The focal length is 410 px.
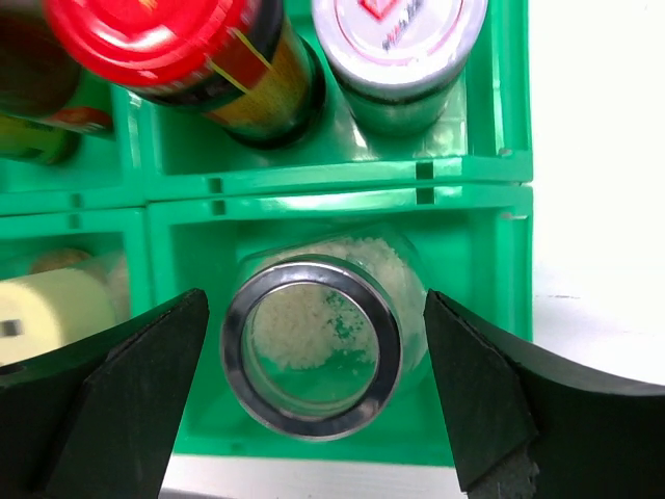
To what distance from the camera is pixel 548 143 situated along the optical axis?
0.740ft

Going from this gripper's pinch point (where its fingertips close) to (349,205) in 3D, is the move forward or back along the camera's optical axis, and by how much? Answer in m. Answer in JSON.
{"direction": "forward", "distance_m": 0.018}

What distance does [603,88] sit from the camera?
218 mm

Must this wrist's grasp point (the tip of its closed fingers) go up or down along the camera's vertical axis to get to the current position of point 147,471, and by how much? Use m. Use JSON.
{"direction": "down", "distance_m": 0.038}

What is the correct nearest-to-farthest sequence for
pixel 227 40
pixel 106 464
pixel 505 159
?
pixel 106 464 → pixel 227 40 → pixel 505 159

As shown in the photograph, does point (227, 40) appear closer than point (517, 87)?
Yes

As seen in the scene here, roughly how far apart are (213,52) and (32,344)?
0.135 m

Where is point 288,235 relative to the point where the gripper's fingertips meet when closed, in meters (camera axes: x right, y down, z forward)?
(-0.021, -0.029, 0.099)

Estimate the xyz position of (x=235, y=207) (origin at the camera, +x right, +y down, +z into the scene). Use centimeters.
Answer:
(-4.2, -2.1, 17.7)

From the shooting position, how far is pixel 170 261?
185 millimetres

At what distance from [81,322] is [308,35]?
0.193 metres

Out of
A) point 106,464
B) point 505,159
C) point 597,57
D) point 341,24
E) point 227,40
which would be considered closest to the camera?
point 106,464

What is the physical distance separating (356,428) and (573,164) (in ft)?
0.609

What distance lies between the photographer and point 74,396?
2.91 inches

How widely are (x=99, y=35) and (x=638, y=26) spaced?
25.5 centimetres

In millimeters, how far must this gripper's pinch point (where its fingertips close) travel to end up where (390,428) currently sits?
82

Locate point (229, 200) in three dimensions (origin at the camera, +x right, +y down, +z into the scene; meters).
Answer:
(-0.045, -0.024, 0.177)

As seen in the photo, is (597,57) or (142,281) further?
(597,57)

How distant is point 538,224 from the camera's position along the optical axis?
0.230 meters

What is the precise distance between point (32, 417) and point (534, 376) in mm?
85

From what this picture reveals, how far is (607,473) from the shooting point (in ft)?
0.184

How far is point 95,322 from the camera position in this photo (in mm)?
177

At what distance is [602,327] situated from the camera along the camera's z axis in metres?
0.231

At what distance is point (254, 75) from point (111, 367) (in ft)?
0.336

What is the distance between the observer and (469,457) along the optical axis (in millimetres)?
103

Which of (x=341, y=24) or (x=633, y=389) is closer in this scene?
(x=633, y=389)

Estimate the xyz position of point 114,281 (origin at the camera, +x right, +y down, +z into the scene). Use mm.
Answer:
(-108, 13, 200)
